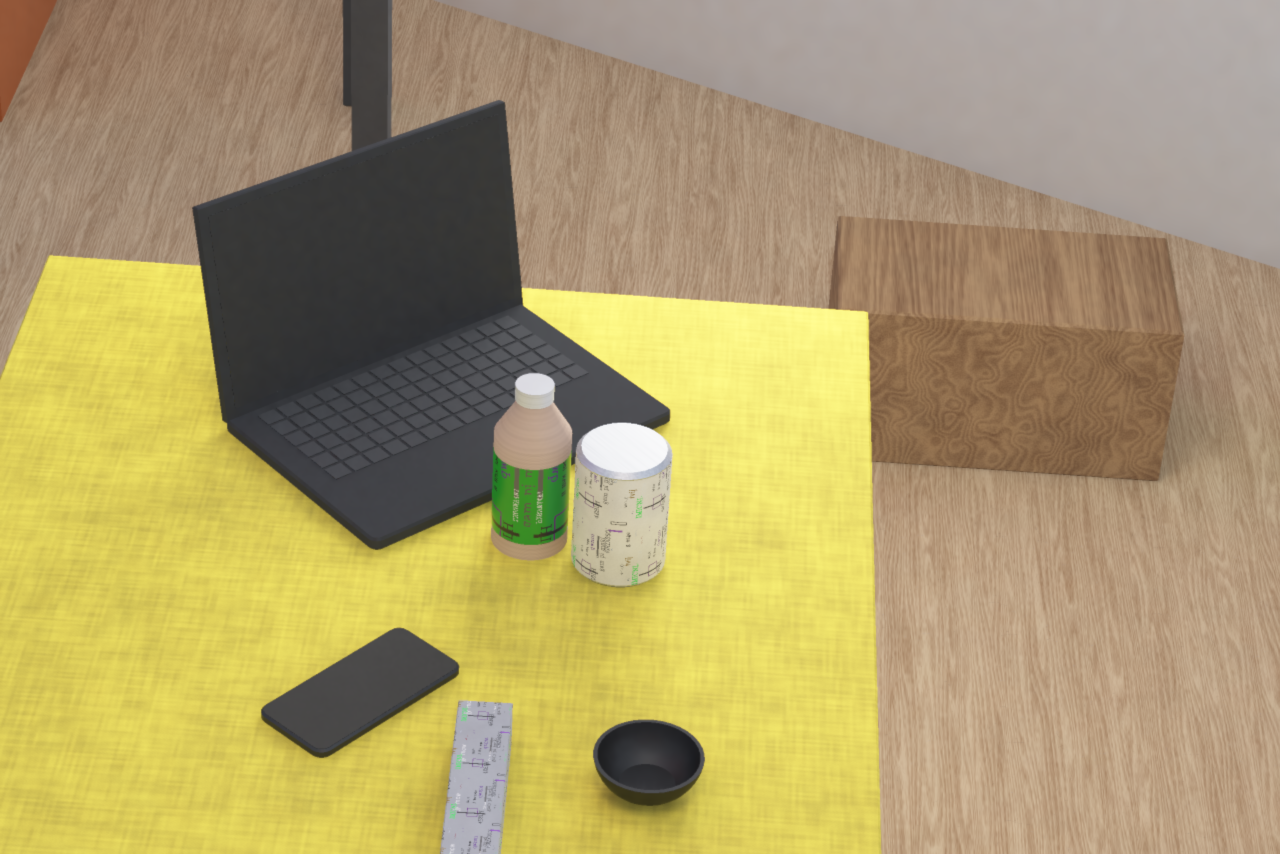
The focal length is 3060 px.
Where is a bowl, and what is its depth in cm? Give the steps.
Pixel: (648, 761)
Edges: (594, 762), (703, 762)
Size in the image = 703 - 594 = 109 px
True size ≈ 7.8 cm
Depth = focal length · true size / size in the image = 3060 · 7.8 / 109 = 219.0 cm
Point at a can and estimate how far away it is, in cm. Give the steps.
Pixel: (621, 504)
Edges: (617, 586), (625, 423)
Size in the image = √((625 - 617)² + (586 - 423)²) = 163 px
True size ≈ 12.7 cm
Depth = focal length · true size / size in the image = 3060 · 12.7 / 163 = 238.4 cm
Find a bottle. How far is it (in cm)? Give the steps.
Pixel: (531, 473)
Edges: (493, 465), (570, 467)
Size in the image = √((570 - 493)² + (467 - 465)²) = 77 px
True size ≈ 6.0 cm
Depth = focal length · true size / size in the image = 3060 · 6.0 / 77 = 238.4 cm
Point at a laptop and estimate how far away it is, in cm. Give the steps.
Pixel: (389, 327)
Edges: (333, 158), (484, 502)
Size in the image = √((484 - 333)² + (502 - 158)²) = 376 px
True size ≈ 31.4 cm
Depth = focal length · true size / size in the image = 3060 · 31.4 / 376 = 255.5 cm
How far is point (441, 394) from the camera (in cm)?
257.0
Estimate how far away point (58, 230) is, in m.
4.50
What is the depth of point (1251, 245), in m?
4.59
